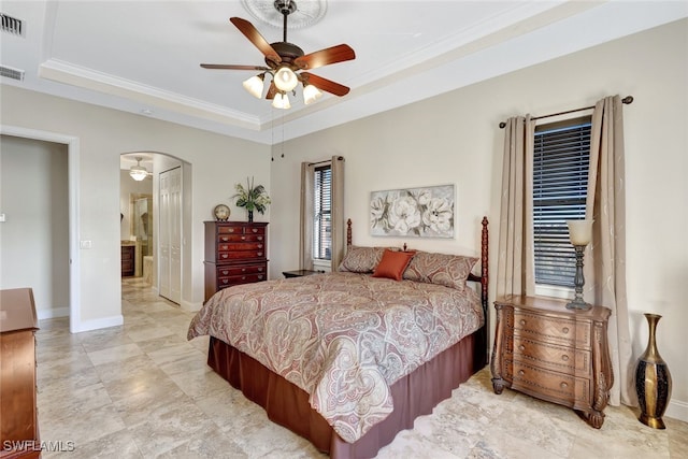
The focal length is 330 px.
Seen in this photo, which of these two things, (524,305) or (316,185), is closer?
(524,305)

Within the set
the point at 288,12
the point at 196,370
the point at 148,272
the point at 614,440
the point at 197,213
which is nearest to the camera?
the point at 614,440

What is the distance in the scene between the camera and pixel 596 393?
2.22 meters

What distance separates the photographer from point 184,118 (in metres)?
4.70

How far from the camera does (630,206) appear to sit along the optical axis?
100 inches

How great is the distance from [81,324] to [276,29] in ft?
14.0

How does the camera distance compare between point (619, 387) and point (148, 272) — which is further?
point (148, 272)

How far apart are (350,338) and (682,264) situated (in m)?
2.48

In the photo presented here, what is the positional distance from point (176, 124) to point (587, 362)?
5.57m

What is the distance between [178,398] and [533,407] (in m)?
2.76

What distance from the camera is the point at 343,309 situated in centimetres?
224

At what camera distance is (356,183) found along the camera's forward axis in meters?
4.59

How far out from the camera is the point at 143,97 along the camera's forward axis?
4117 millimetres

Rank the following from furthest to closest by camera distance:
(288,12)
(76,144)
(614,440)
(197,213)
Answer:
(197,213)
(76,144)
(288,12)
(614,440)

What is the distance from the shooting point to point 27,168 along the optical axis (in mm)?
4645

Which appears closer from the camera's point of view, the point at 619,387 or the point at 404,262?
the point at 619,387

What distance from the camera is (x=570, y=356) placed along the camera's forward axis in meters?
2.34

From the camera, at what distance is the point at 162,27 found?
287 cm

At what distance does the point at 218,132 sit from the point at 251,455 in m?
4.76

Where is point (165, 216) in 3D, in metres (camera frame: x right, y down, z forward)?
(-3.34, -0.24, 6.09)

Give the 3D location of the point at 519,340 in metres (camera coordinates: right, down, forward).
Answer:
(1.39, 0.87, 2.57)

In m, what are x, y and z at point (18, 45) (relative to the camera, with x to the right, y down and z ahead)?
(-2.90, -1.64, 2.91)

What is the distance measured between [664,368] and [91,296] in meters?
5.84
